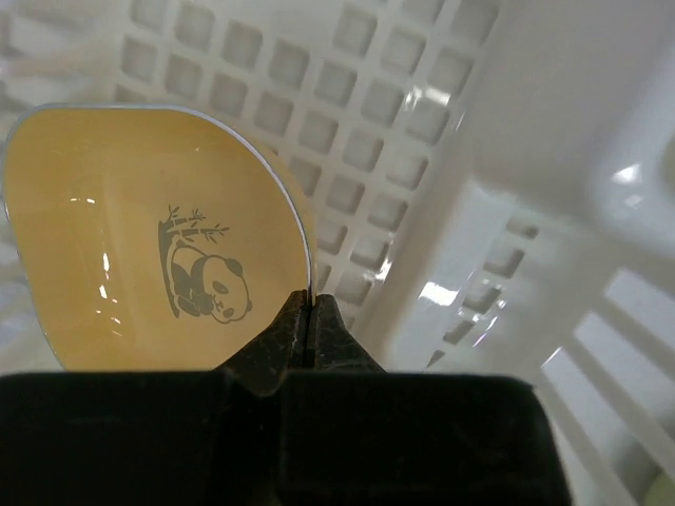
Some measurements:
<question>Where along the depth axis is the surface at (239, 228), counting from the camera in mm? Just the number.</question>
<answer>180</answer>
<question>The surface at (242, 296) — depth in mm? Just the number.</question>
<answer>191</answer>
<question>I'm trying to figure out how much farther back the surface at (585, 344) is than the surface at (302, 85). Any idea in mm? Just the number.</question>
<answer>39</answer>
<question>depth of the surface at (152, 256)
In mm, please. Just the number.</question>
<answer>195</answer>
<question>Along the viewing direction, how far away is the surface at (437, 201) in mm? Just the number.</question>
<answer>190</answer>
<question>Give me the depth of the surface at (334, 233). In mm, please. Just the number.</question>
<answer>201</answer>
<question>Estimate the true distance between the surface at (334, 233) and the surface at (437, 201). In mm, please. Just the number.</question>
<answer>50</answer>
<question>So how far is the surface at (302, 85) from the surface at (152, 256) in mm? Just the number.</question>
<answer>104</answer>
